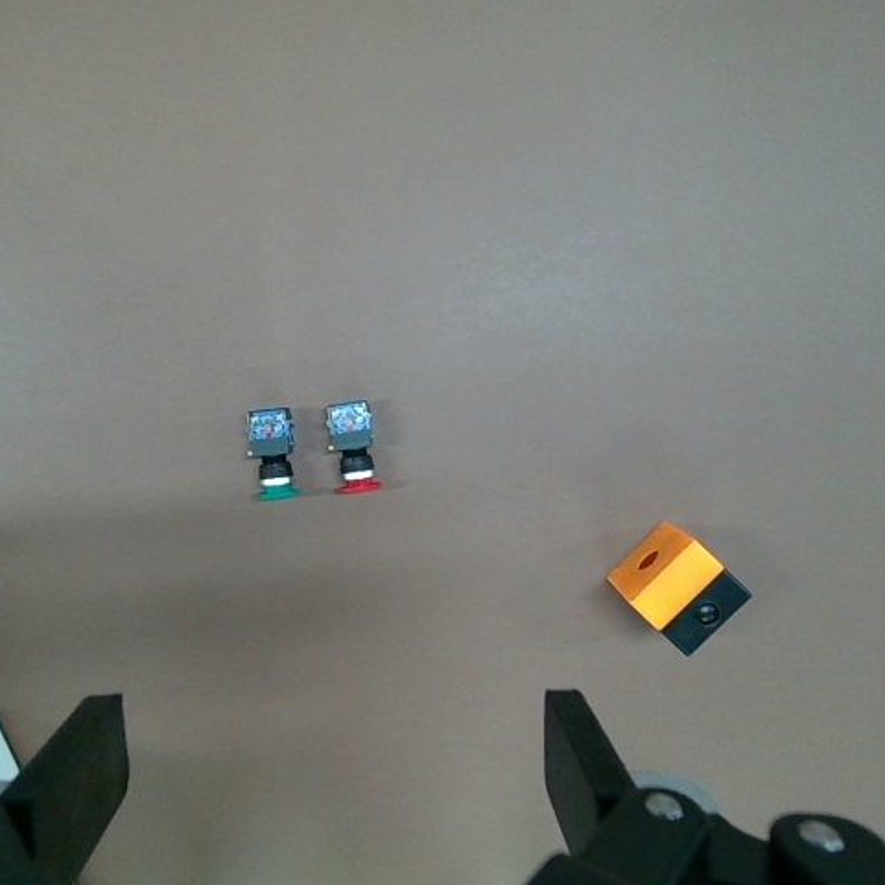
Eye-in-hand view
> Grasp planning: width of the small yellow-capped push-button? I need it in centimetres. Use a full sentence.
For the small yellow-capped push-button, the width is 9.1 centimetres.
